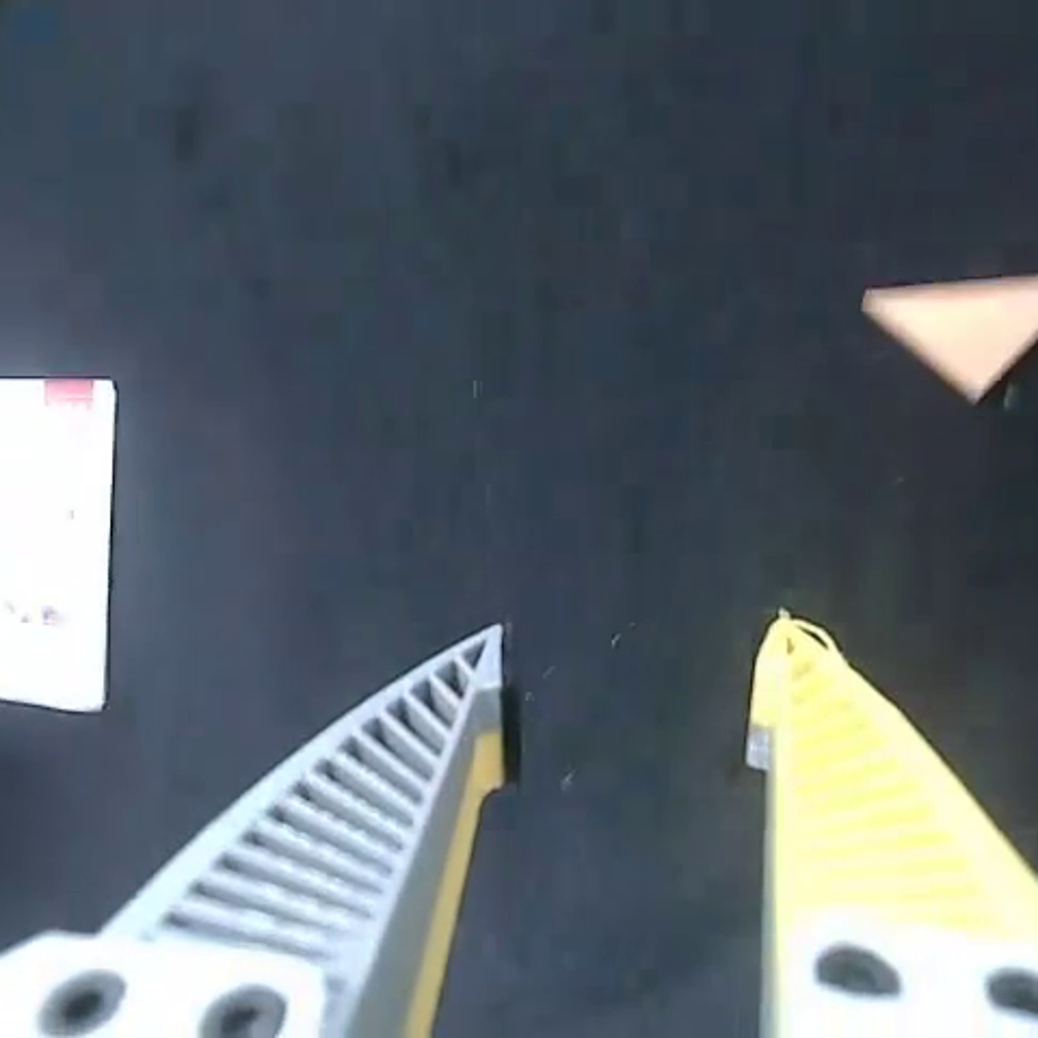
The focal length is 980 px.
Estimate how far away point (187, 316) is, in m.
0.30
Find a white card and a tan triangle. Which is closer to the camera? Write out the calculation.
White card: pixel (3, 543), depth ~ 31.4 cm
Tan triangle: pixel (976, 318), depth ~ 23.0 cm
Depths: 23.0 < 31.4
Answer: tan triangle
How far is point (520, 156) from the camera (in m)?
0.27
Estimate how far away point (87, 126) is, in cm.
30.5
